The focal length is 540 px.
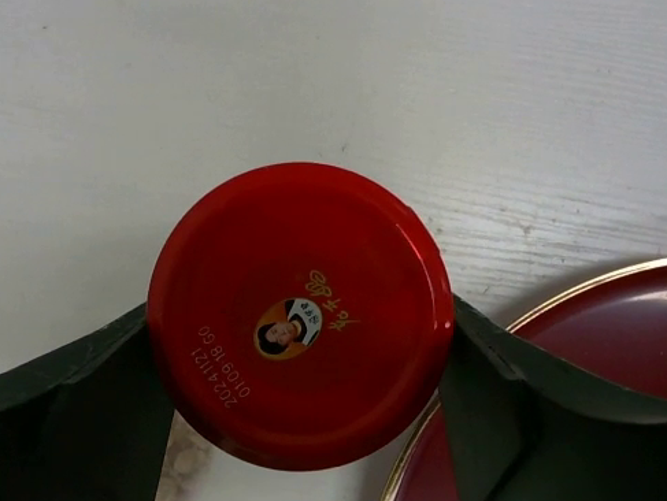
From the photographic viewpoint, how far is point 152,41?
256 mm

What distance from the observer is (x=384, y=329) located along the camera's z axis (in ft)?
0.379

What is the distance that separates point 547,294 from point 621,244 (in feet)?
0.134

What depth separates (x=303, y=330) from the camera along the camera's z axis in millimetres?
116

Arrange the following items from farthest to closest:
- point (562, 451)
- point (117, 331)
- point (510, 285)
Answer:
point (510, 285)
point (117, 331)
point (562, 451)

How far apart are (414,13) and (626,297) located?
0.162 meters

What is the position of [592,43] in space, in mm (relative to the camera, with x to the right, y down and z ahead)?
(121, -97, 247)

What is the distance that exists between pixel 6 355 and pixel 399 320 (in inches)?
8.82

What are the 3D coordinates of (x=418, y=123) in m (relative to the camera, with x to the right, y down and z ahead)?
(0.040, -0.059, 0.249)

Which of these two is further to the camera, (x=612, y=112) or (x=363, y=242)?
(x=612, y=112)

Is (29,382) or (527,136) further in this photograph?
(527,136)

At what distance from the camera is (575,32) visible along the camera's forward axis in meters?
0.248

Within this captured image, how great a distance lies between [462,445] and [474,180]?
0.504 feet

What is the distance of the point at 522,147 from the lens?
24.7cm

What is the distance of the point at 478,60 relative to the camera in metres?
0.249

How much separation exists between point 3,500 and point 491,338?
84 mm

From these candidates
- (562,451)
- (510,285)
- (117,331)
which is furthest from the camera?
(510,285)

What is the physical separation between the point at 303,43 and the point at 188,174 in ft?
0.273

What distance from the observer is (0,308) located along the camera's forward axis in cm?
25.5

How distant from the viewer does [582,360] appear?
239 mm

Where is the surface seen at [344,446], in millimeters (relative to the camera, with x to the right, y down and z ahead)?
(2, 42, 115)

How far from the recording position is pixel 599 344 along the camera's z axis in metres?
0.239

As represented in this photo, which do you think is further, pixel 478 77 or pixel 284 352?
pixel 478 77
